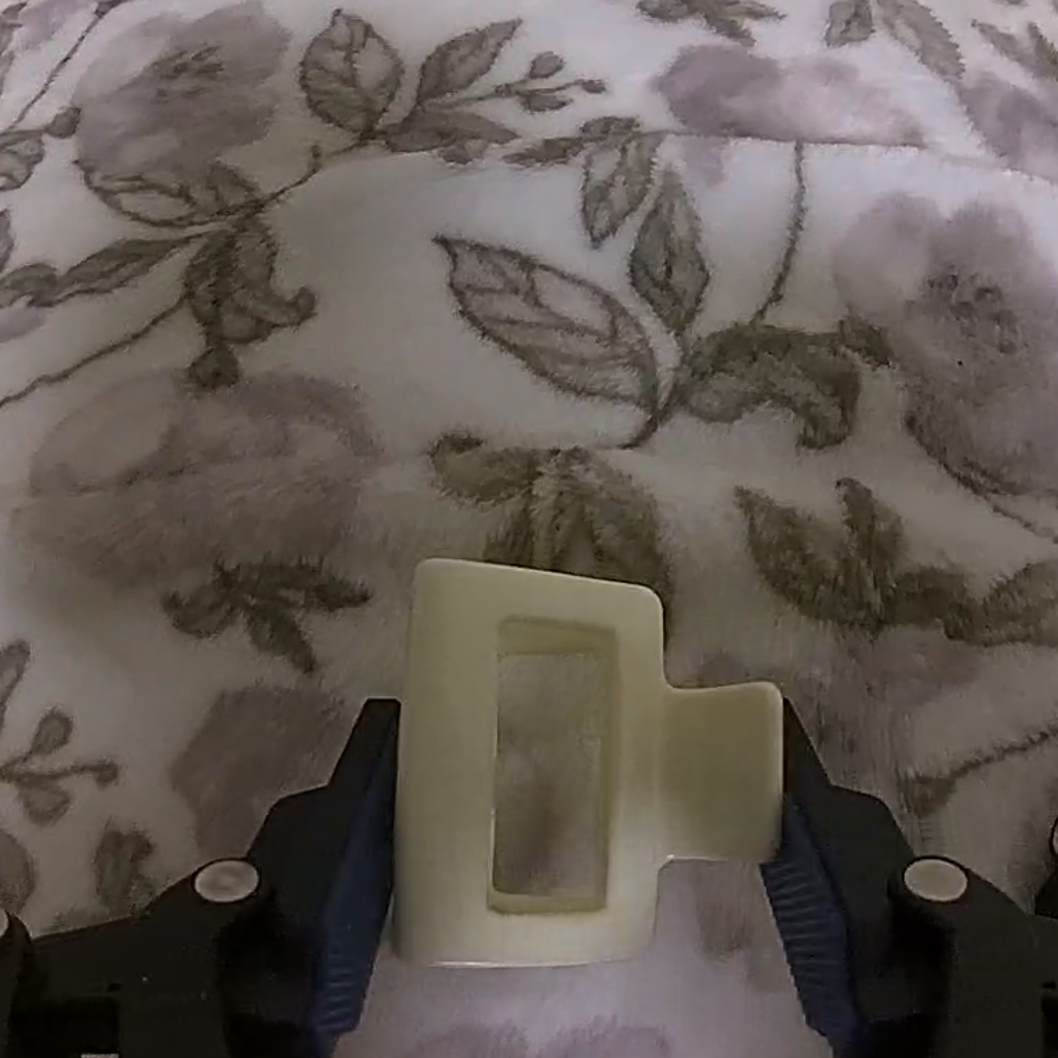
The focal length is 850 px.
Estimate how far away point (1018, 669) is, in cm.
14.1
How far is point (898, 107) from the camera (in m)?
0.188
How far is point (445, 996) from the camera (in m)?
0.121
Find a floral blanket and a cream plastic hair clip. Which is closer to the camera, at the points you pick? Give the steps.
Floral blanket: pixel (147, 225), depth ≈ 16.7 cm
Cream plastic hair clip: pixel (684, 761), depth ≈ 10.1 cm
Comparison: 10.1 < 16.7
Closer to the camera: cream plastic hair clip
